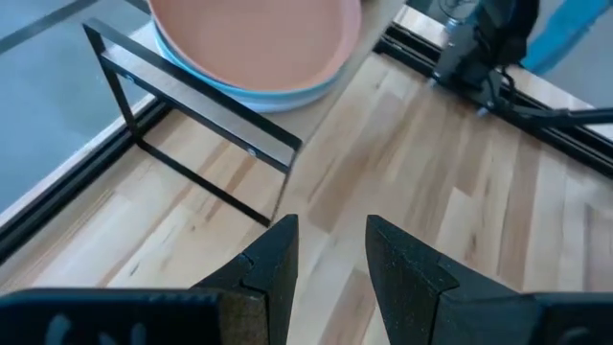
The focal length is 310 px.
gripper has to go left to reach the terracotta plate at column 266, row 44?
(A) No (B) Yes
B
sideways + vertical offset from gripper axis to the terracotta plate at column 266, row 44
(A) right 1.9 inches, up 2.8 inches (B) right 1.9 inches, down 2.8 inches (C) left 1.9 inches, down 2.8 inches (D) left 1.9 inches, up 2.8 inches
D
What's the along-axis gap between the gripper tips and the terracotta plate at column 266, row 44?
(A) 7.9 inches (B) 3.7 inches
A
